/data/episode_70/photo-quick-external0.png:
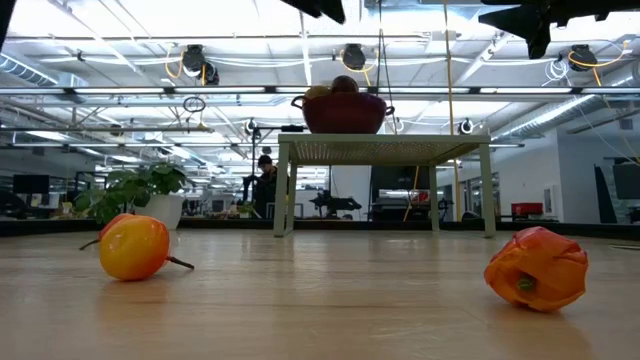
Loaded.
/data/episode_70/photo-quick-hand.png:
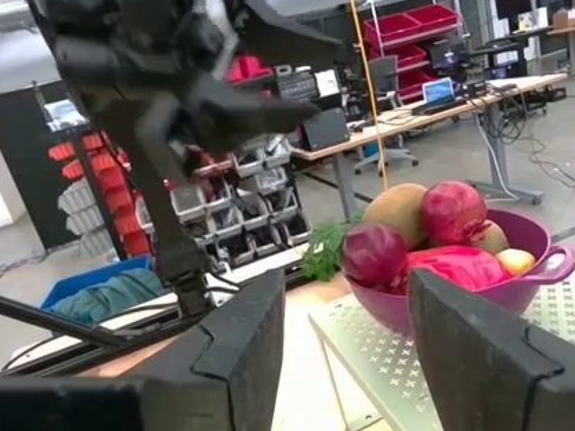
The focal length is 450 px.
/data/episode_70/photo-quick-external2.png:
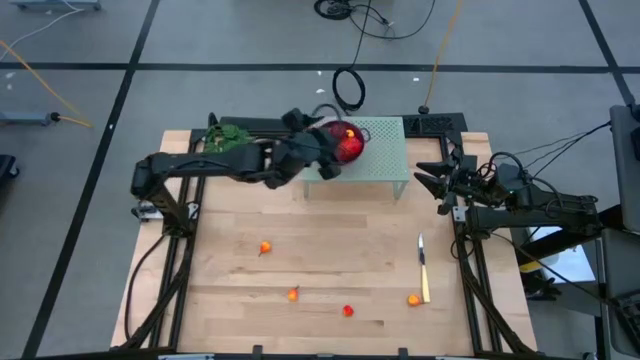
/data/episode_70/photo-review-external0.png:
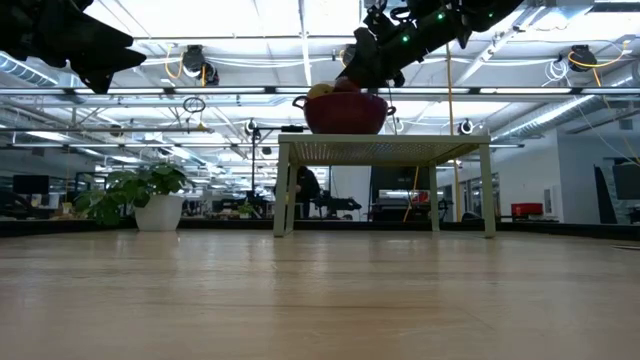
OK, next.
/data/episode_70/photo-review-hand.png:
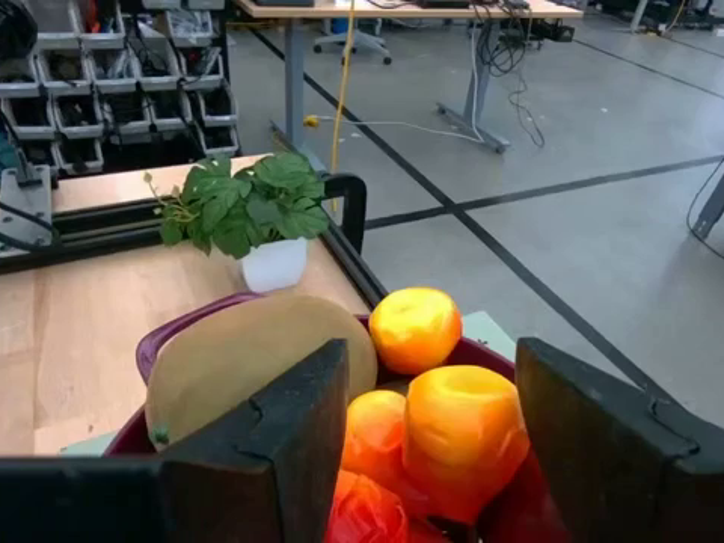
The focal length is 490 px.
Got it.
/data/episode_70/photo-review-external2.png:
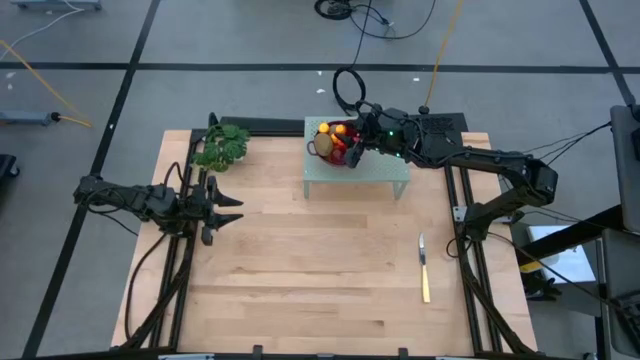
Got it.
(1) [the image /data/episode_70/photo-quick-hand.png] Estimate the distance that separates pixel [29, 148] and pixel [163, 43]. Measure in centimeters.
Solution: They're about 406.3 centimeters apart.
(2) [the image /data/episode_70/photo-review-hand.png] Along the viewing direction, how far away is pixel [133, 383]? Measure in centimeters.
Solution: Pixel [133, 383] sits about 42.0 centimeters away.
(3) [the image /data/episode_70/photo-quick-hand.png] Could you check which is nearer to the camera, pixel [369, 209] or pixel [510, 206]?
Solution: Pixel [369, 209] sits closer.
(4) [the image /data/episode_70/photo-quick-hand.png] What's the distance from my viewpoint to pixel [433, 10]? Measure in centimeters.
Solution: Depth: 481.8 centimeters.
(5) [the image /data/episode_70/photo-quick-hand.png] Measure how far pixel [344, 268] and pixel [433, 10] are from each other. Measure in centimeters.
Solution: My estimate is 528.6 centimeters.
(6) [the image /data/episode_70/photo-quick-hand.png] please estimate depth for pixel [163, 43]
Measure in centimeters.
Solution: Estimated at 30.6 centimeters.
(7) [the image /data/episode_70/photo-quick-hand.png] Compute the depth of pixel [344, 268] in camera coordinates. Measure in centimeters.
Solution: The camera is 32.3 centimeters from pixel [344, 268].
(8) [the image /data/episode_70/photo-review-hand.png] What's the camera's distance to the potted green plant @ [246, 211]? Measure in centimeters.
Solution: Close to 43.7 centimeters.
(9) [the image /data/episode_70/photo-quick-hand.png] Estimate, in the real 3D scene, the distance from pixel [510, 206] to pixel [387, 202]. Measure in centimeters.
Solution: Roughly 293.1 centimeters.
